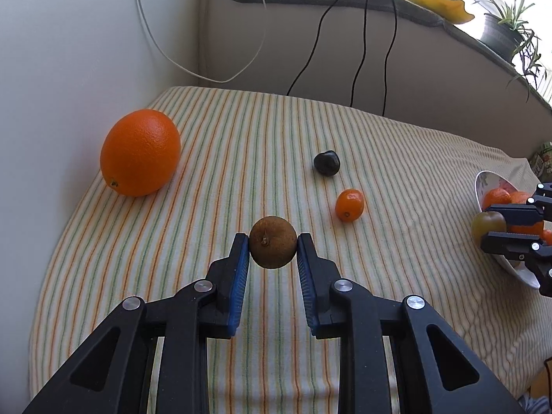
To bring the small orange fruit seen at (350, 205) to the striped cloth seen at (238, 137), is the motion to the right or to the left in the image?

left

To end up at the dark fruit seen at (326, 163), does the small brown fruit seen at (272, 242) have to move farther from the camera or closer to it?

farther

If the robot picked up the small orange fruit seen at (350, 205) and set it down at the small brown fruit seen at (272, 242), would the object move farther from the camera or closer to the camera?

closer

